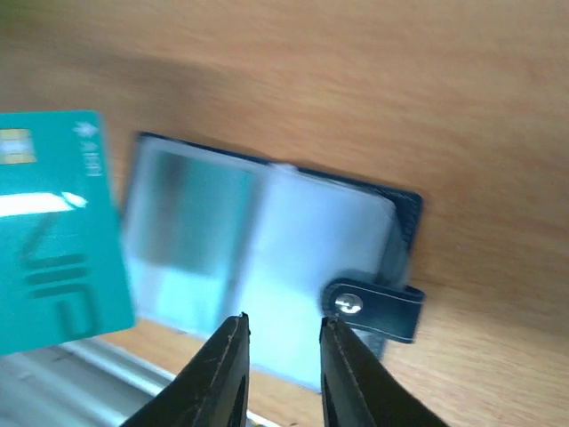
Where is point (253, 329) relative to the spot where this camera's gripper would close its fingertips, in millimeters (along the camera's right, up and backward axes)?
(-14, -24, -75)

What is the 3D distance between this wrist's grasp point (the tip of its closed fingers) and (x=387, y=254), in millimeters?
72

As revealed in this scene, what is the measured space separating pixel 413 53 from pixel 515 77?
4.3cm

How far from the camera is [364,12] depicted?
0.543 feet

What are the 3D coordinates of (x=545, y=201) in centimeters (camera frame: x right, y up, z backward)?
(10.9, 0.4, -14.3)

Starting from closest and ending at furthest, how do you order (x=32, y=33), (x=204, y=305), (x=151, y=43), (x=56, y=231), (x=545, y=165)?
(x=56, y=231) < (x=545, y=165) < (x=204, y=305) < (x=151, y=43) < (x=32, y=33)

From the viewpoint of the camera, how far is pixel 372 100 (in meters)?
0.17

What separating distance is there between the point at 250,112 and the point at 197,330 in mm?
116

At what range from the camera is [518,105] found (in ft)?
0.48

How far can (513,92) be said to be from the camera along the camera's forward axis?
147 mm

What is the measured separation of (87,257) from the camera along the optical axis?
122 mm

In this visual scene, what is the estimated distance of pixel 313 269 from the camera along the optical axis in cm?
16.0

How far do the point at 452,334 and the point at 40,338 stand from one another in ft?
0.54

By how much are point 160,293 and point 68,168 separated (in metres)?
0.09

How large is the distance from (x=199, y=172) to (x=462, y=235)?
127 millimetres

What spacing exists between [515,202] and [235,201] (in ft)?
0.41

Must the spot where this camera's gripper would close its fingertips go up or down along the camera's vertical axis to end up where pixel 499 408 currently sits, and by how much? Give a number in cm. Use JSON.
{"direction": "down", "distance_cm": 5.1}

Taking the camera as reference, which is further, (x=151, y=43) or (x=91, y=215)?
(x=151, y=43)

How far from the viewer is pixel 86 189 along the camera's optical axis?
0.12 meters

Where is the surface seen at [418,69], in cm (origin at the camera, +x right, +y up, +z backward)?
(6.2, 6.4, -15.8)

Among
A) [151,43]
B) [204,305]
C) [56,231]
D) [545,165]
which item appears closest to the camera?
[56,231]

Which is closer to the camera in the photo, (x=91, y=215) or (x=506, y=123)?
(x=91, y=215)

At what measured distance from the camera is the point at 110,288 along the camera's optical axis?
12.7 centimetres

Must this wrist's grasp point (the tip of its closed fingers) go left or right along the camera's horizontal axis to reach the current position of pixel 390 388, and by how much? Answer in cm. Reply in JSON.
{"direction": "right", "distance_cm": 1.8}

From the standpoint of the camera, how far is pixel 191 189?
0.18 meters

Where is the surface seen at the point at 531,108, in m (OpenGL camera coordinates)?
(0.104, 0.043, -0.145)

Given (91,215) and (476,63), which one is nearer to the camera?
(91,215)
